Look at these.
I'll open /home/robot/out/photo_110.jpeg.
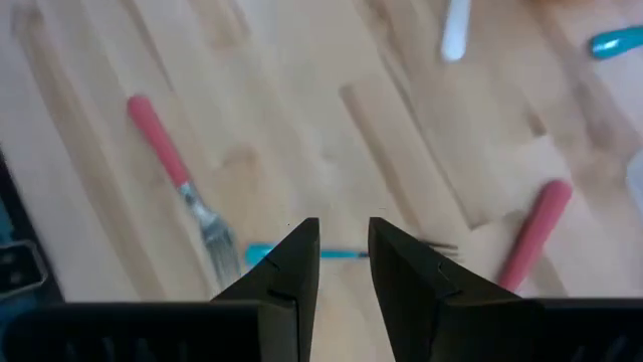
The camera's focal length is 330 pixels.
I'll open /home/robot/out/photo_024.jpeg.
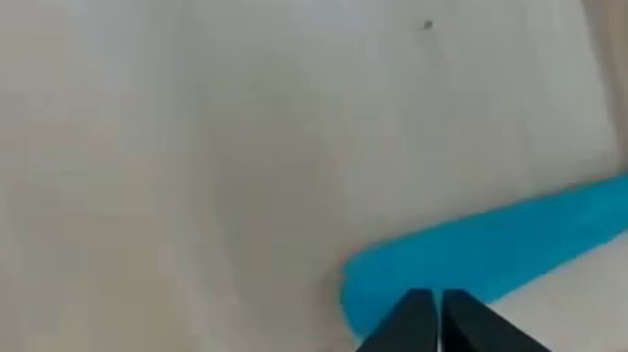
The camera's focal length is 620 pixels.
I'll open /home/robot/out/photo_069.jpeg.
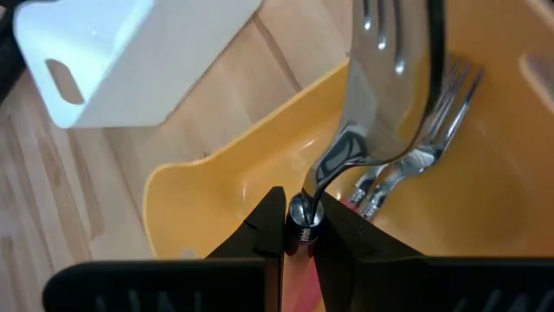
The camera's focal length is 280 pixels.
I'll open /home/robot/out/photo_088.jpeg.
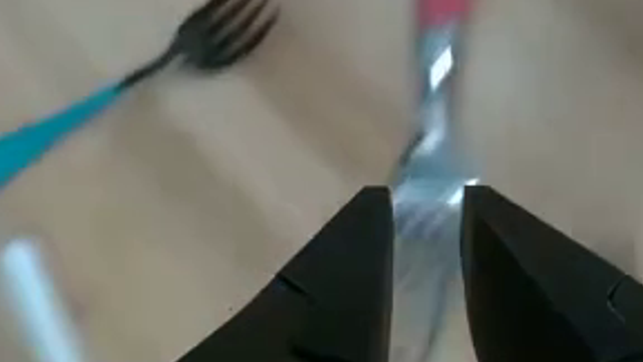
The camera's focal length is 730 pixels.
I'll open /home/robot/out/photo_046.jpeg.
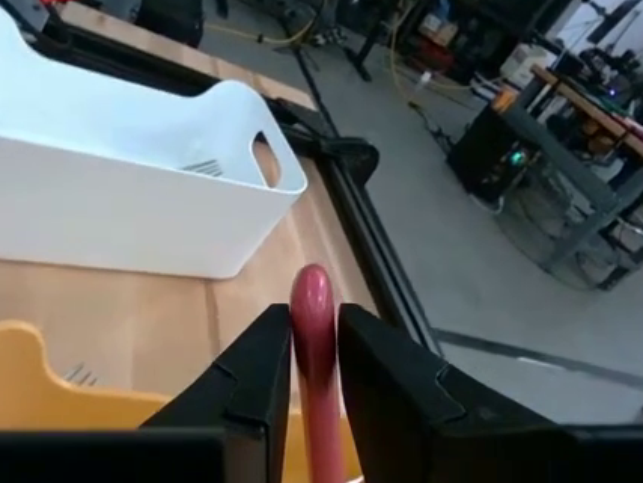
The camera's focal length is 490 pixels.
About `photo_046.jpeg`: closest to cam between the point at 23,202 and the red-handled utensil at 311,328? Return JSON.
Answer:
{"value": "red-handled utensil at 311,328"}
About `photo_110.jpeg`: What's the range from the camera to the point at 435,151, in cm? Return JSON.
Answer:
{"value_cm": 26.8}
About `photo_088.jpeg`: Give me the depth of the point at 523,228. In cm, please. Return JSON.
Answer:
{"value_cm": 9.0}
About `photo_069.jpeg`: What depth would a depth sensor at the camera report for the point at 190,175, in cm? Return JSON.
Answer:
{"value_cm": 17.5}
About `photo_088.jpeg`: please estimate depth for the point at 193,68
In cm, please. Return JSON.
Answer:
{"value_cm": 24.4}
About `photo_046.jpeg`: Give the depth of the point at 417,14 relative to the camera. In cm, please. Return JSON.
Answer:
{"value_cm": 497.4}
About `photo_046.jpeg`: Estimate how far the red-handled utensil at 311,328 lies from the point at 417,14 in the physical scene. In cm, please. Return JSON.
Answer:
{"value_cm": 545.9}
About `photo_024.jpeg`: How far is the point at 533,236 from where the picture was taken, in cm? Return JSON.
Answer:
{"value_cm": 11.1}
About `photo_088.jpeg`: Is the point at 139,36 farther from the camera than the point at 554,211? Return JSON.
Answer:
{"value": true}
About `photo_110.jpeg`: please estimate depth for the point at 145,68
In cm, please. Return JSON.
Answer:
{"value_cm": 30.1}
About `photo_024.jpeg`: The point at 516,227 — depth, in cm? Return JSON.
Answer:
{"value_cm": 11.1}
